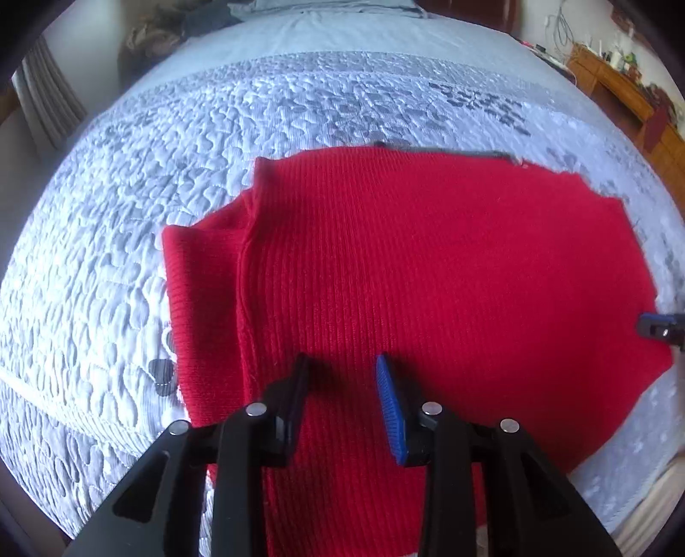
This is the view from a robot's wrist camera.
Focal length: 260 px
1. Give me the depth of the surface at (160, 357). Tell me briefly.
The camera is separated from the surface at (160, 357) by 0.128 meters.
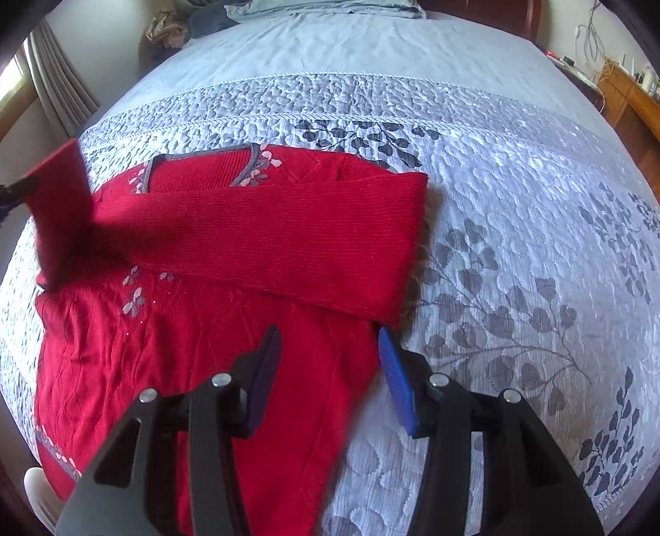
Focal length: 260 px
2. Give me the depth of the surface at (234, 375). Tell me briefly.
The camera is separated from the surface at (234, 375) by 0.081 meters.
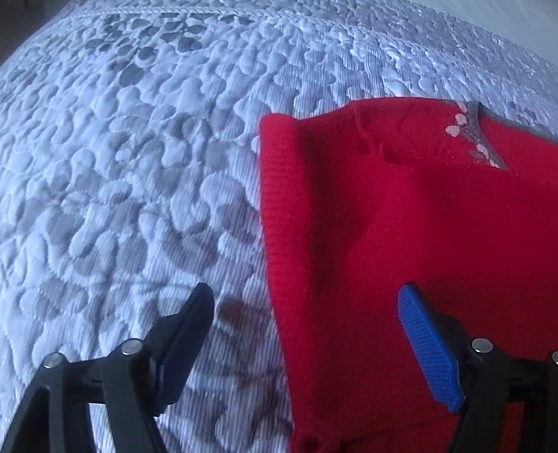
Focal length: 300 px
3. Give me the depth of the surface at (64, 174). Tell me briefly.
The camera is separated from the surface at (64, 174) by 0.157 meters.
